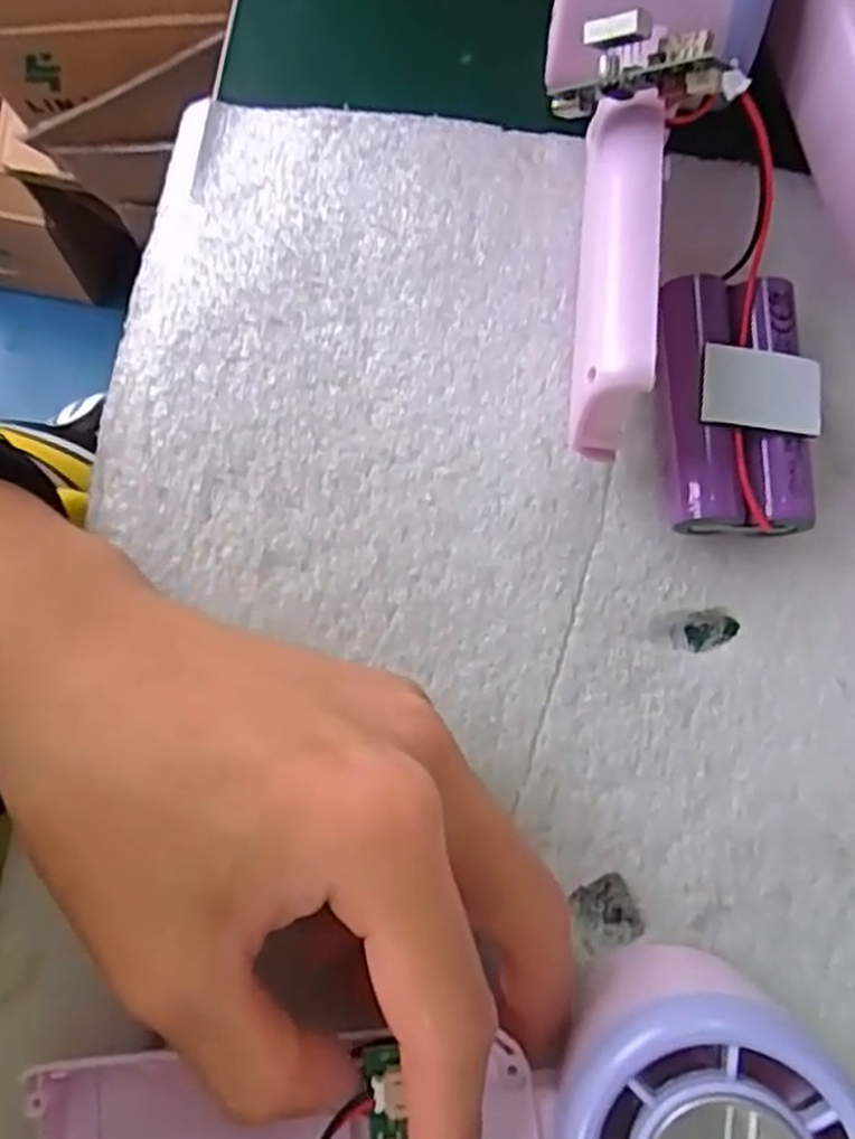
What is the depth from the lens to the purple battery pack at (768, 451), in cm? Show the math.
Edge pixels: (718, 276), (740, 532)
Real span parallel to the image plane ~ 6.7 cm
Apparent span = sqrt((740 - 718)**2 + (532 - 276)**2) = 257 px
Focal length ~ 870 px
Distance from the camera = focal length * real span / apparent span = 870 * 6.7 / 257 = 22.7 cm
